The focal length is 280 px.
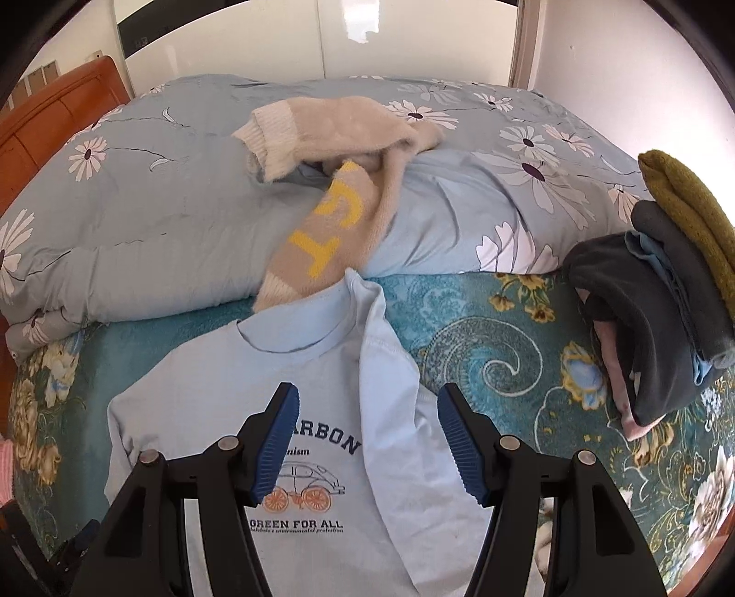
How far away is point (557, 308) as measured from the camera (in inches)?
12.14

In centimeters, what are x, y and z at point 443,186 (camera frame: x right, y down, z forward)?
(10.2, -17.4, 34.8)

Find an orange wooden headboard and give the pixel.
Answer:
(54, 118)

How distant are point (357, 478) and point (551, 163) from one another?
67.8 centimetres

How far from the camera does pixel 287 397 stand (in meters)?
0.102

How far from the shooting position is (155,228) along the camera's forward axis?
380 millimetres

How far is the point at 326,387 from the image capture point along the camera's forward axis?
27.5 centimetres

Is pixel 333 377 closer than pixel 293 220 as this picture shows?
Yes

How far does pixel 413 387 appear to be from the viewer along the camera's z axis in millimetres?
241

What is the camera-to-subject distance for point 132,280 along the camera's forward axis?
294mm

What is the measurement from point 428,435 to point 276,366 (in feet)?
0.542

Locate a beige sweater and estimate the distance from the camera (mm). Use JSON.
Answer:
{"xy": [330, 192], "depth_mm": 318}

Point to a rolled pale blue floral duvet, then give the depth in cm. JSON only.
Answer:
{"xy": [138, 220], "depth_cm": 40.3}

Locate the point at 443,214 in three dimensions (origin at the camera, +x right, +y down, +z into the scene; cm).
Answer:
(9.5, -12.6, 33.1)

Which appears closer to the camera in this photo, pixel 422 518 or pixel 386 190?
pixel 422 518

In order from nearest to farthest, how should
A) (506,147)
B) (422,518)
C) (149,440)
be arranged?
(422,518), (149,440), (506,147)

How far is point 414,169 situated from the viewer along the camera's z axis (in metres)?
0.373

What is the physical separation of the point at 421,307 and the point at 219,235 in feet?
0.927

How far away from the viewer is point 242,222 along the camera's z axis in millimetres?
348

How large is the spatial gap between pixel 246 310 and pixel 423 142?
390 millimetres
